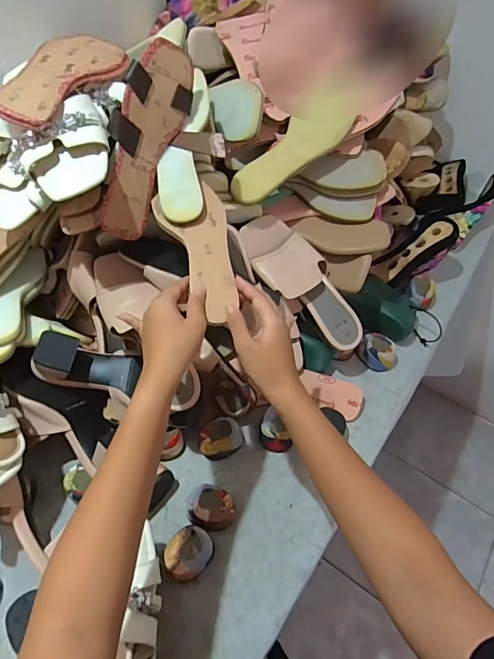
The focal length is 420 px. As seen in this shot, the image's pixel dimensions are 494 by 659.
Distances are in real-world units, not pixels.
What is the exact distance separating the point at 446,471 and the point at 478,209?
875 mm

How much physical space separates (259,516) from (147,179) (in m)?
0.457

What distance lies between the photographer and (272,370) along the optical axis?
1.356 ft

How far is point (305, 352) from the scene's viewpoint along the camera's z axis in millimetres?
684

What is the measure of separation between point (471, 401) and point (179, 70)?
1.328 metres

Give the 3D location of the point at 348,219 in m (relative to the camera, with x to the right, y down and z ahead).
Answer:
(0.153, -0.166, 0.641)

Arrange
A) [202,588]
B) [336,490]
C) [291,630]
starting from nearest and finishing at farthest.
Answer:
1. [336,490]
2. [202,588]
3. [291,630]

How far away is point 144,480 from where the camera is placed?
347 mm

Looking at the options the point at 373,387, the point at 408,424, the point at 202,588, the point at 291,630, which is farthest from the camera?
the point at 408,424

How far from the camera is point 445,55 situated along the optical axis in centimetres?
81.9

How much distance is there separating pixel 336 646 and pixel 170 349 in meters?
1.079

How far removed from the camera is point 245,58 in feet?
2.071

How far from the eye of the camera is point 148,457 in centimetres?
35.4

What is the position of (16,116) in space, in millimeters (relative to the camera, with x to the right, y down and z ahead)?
(-239, -220, 440)

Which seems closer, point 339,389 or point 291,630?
point 339,389

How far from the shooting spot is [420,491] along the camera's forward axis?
4.210 feet

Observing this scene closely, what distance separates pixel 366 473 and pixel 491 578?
44.34 inches

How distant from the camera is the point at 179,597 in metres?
0.506

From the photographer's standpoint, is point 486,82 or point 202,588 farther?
point 486,82

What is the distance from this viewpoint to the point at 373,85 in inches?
24.57

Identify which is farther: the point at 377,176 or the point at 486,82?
the point at 486,82

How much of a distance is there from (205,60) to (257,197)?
1.040 ft

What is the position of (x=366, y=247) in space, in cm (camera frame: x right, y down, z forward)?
(17.9, -12.2, 63.3)
